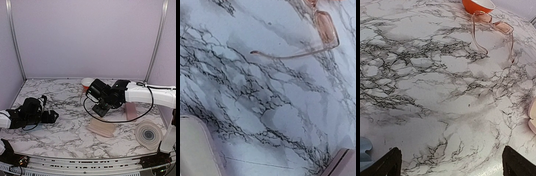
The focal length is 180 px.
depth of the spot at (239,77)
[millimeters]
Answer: 232 millimeters
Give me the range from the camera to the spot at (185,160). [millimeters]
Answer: 182 millimeters
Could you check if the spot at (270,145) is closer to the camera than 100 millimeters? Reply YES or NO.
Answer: NO
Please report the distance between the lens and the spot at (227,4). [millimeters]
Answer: 232 millimeters
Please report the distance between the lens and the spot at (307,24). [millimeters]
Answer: 299 millimeters
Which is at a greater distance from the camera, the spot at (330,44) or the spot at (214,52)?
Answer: the spot at (330,44)
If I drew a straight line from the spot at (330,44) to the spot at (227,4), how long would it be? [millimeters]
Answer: 197 millimeters
